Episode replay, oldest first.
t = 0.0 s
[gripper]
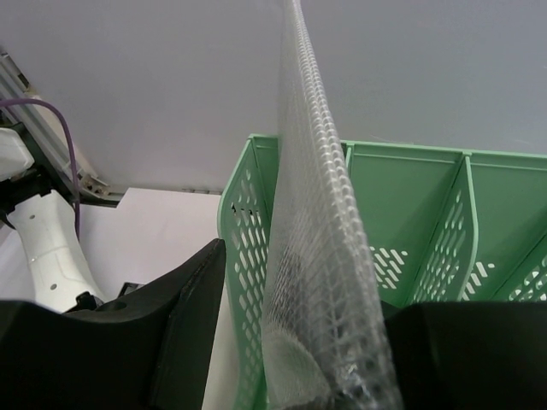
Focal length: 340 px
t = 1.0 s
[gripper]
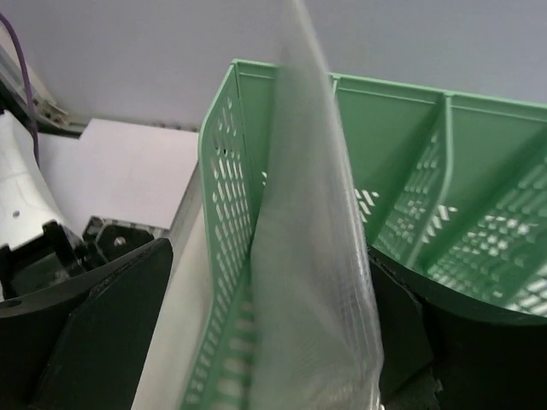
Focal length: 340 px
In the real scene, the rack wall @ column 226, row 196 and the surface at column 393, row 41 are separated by 278 mm, point to point.
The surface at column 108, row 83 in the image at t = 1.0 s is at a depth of 535 mm.
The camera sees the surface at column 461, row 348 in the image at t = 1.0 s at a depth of 62 mm.
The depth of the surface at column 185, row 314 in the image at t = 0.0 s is 82 mm.
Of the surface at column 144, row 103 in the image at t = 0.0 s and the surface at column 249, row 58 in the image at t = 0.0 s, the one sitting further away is the surface at column 144, row 103 in the image at t = 0.0 s.
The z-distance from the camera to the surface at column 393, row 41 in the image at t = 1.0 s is 392 mm.
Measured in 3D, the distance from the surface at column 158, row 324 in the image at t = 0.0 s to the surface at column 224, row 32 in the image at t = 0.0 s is 396 mm.
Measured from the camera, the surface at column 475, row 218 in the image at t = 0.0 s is 197 mm away.
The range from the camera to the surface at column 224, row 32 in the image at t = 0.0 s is 385 mm.
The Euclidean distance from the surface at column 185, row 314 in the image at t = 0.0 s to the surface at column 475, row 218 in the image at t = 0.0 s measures 184 mm.
